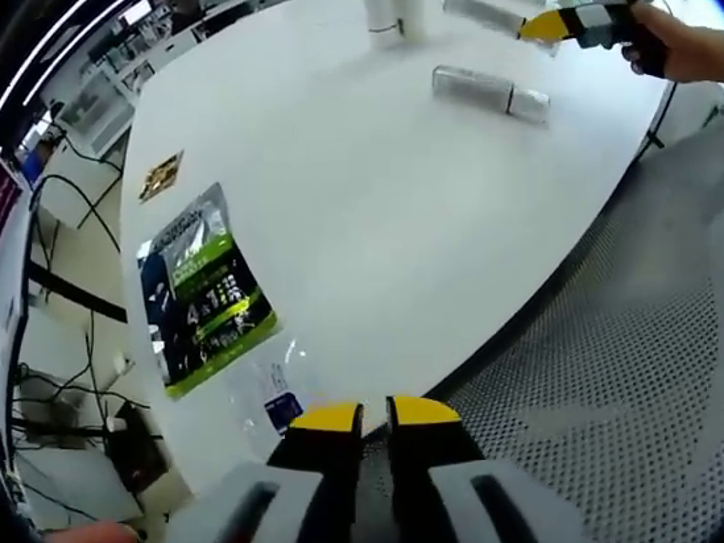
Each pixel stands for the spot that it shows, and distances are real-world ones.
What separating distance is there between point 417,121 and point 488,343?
19.8 cm

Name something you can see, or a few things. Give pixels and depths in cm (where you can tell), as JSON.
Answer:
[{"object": "grey perforated mesh chair", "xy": [607, 389]}, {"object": "white round-edged worktop", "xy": [383, 204], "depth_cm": 19.7}, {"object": "clear bottle", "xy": [482, 11]}]

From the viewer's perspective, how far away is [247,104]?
291 millimetres

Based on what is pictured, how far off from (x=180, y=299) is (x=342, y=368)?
0.144 m

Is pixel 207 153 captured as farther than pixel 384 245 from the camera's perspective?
Yes

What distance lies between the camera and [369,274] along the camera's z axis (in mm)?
178

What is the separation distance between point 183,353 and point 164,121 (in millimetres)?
422

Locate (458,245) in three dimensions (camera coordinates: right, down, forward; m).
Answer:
(0.064, -0.017, 0.176)

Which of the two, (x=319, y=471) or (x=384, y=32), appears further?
(x=384, y=32)

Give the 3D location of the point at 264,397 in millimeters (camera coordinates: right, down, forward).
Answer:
(-63, 80, 157)

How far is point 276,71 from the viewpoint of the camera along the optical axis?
0.319 metres

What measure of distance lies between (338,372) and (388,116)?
0.224m

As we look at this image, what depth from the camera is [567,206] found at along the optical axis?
0.175 m

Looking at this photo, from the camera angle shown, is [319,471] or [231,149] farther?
[231,149]

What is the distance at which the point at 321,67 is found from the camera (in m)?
0.300

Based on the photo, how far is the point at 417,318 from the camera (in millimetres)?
163

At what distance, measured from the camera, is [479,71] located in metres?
0.256

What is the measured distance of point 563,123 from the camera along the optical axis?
210 mm
